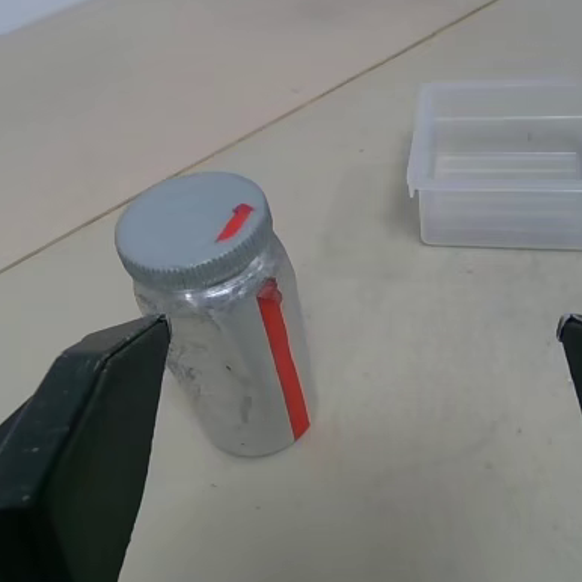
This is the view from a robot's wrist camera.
How wide does the lid at (195,228) measure?
The lid at (195,228) measures 5 cm across.
